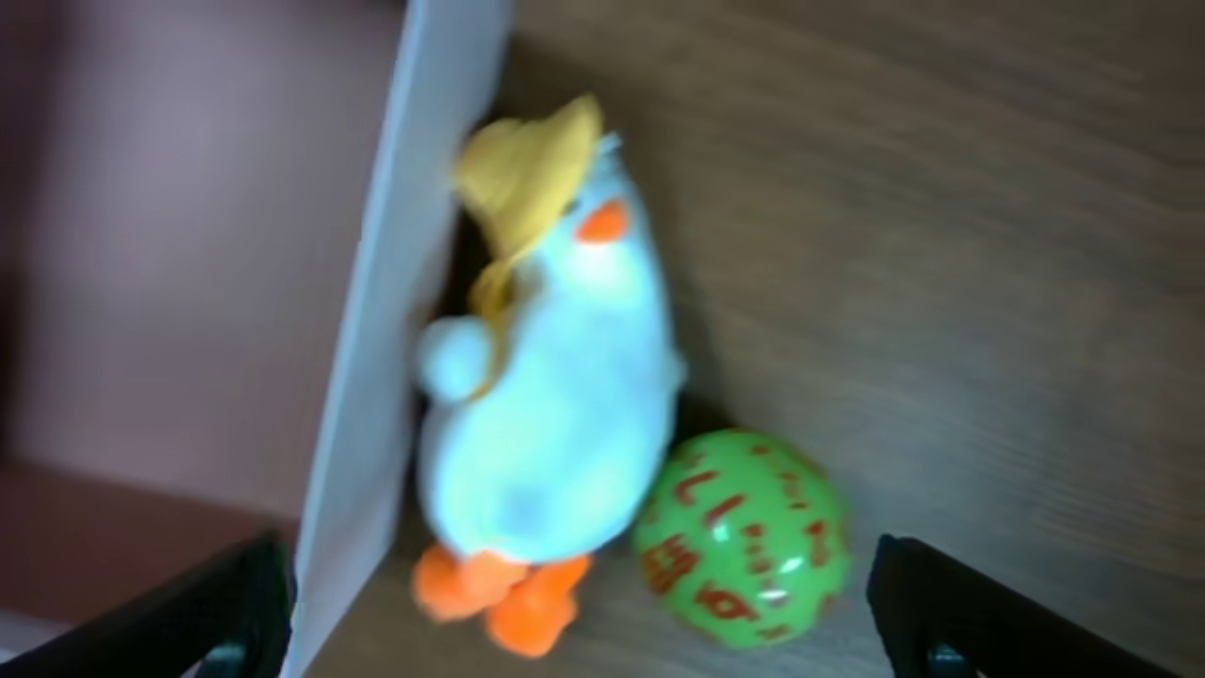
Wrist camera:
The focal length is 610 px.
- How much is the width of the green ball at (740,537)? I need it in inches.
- about 2.3 inches
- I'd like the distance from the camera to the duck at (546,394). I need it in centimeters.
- about 16.5 centimeters
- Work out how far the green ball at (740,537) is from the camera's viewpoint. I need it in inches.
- about 6.4 inches
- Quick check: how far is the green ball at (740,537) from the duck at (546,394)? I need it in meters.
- about 0.065 meters
